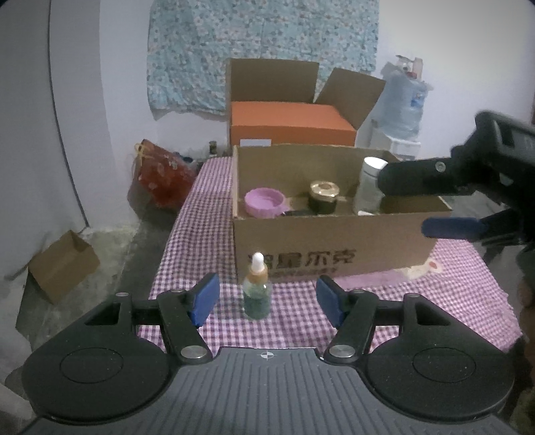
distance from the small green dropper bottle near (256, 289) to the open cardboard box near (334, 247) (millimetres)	113
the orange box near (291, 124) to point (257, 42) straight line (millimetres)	802
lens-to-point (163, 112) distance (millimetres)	1332
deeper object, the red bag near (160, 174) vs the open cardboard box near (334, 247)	red bag
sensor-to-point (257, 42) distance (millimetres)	1150
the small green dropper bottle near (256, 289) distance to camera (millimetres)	253
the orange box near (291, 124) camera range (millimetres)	757
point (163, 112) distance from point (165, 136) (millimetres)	163
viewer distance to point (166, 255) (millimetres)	360
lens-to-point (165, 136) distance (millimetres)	1426
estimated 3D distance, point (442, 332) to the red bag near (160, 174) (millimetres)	1097
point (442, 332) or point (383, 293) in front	point (442, 332)
